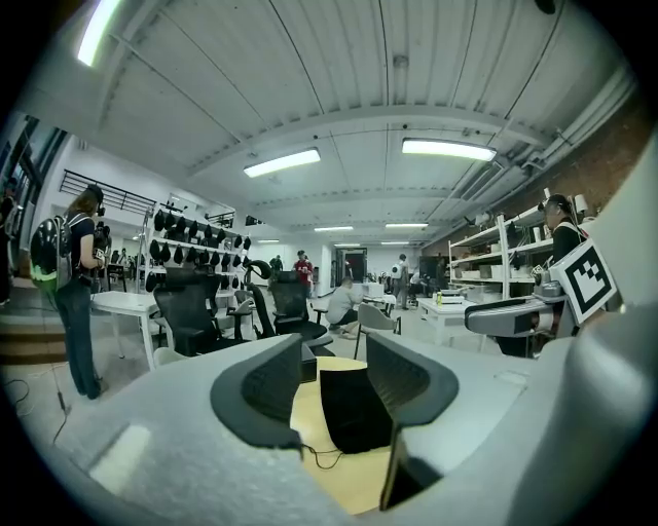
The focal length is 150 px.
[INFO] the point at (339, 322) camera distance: 2.52 m
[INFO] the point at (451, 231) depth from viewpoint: 4.02 m
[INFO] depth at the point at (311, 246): 4.79 m
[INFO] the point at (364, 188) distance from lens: 3.12 m
